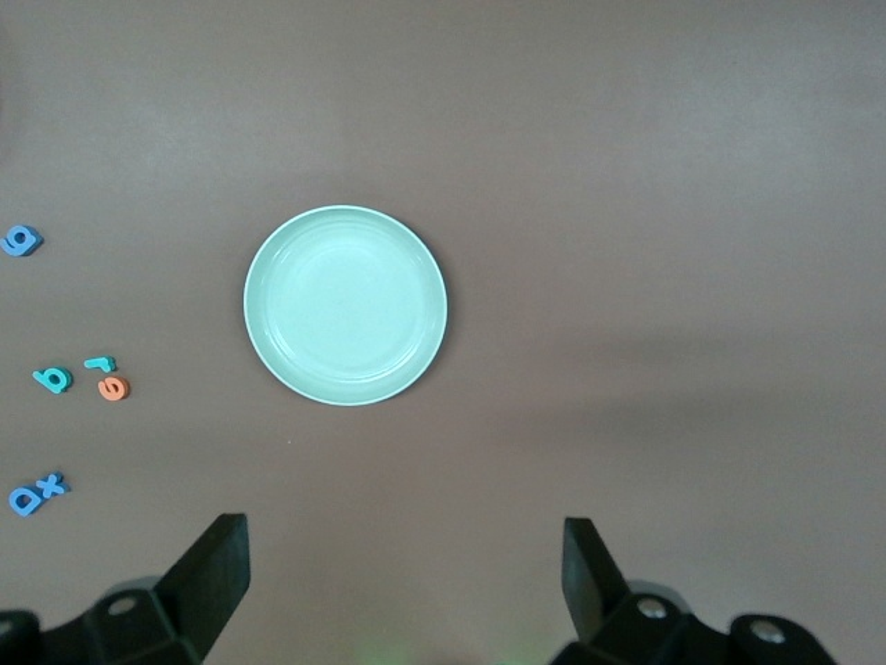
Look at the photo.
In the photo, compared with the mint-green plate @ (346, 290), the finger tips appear lower.
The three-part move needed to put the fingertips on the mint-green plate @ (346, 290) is 9 cm to the left, 6 cm up and 39 cm forward.
